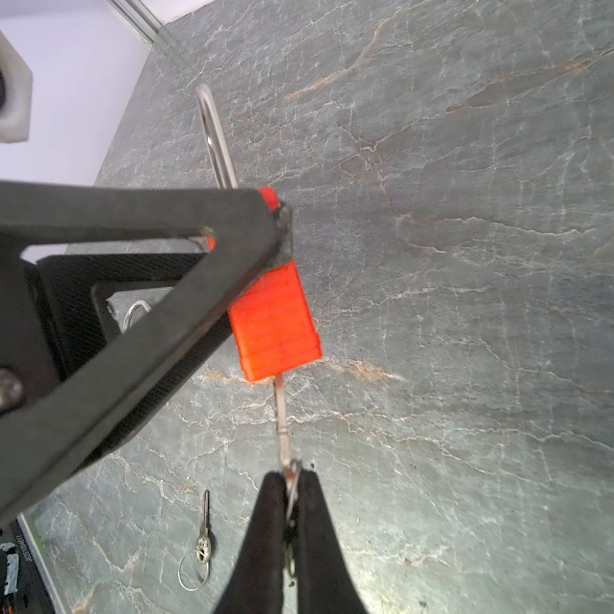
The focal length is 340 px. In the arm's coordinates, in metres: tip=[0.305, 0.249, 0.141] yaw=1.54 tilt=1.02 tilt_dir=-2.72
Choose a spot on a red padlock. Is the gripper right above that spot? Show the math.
Red padlock: pixel (275, 319)
Spot straight below the gripper: (416, 471)
Gap right in the image ≈ 0.013 m (measured parallel to the ground, though from here the point appears left of the landing spot)
Gap up in the image ≈ 0.038 m
Image right, in the arm's axes = (cos(yaw), sin(yaw)) = (cos(1.54), sin(1.54)) = (0.031, 1.000)
Image up, in the arm's axes = (-sin(yaw), cos(yaw)) = (-1.000, 0.031)
Move = gap right * image right + gap up * image up = 0.013 * (0.031, 1.000) + 0.038 * (-1.000, 0.031) = (-0.038, 0.014) m
New position = tip + move = (0.305, 0.249) + (-0.038, 0.014) = (0.267, 0.263) m
Length of the move = sqrt((-0.038)^2 + 0.014^2) = 0.040 m
Lined up (within 0.02 m)? 0.040 >= 0.02, so no
